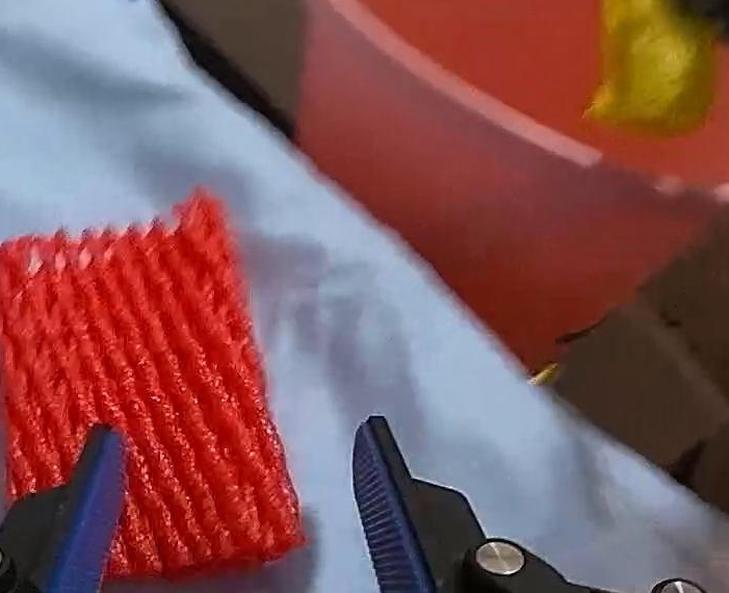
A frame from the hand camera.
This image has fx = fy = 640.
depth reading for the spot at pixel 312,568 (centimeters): 13
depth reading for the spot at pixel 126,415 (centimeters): 13
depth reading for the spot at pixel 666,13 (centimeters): 16
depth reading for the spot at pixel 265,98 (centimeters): 75
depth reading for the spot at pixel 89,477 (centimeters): 9
